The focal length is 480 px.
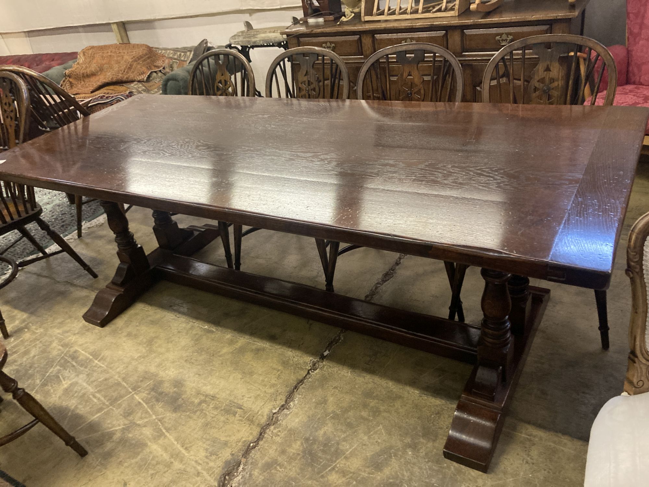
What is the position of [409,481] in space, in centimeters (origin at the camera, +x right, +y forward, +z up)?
(24, 135, -66)

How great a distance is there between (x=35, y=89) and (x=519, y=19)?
8.12 feet

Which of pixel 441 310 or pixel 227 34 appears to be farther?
pixel 227 34

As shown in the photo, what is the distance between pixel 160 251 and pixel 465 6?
216cm

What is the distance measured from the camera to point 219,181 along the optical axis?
140cm

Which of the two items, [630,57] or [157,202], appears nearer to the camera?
[157,202]

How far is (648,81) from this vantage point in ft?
8.65

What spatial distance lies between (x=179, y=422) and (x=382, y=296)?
0.96 metres

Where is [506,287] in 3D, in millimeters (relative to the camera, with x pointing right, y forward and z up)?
(502, 1336, -121)

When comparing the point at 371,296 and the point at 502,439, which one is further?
the point at 371,296

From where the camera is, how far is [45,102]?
8.82 feet

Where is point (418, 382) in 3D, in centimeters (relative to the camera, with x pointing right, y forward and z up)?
(32, 166, -48)

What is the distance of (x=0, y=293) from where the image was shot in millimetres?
2477

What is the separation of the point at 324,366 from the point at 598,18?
9.35 ft

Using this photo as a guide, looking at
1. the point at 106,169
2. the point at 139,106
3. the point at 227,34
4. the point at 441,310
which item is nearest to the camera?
the point at 106,169

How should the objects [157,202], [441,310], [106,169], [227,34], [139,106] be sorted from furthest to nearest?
[227,34], [139,106], [441,310], [106,169], [157,202]

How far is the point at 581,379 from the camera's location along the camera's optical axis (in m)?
1.58

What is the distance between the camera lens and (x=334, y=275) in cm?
227

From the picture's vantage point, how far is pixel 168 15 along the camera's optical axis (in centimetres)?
461

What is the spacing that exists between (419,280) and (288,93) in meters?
1.13

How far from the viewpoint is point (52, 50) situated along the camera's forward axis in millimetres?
5730

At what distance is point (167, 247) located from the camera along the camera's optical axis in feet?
8.11

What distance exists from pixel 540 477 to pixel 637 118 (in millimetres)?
1081
